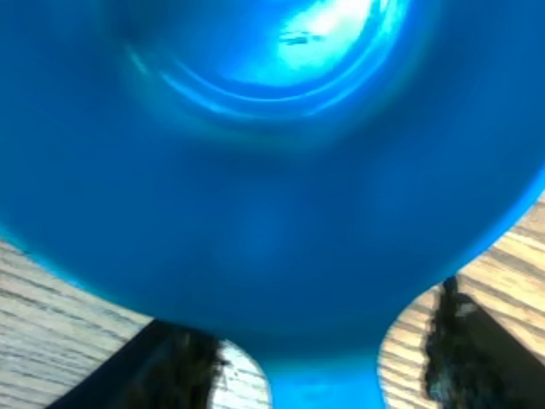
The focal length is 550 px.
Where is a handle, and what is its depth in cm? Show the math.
Pixel: (327, 391)
Endpoints: (273, 400), (380, 388)
Size in the image = sqrt((380 - 273)^2 + (400 - 388)^2) = 108 px
Real size: about 1.5 cm
Depth = focal length * real size / size in the image = 550 * 1.5 / 108 = 7.6 cm
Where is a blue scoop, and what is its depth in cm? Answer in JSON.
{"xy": [229, 49], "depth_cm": 10.9}
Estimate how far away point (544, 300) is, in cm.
14.0
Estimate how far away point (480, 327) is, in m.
0.08
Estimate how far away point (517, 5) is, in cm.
8.5
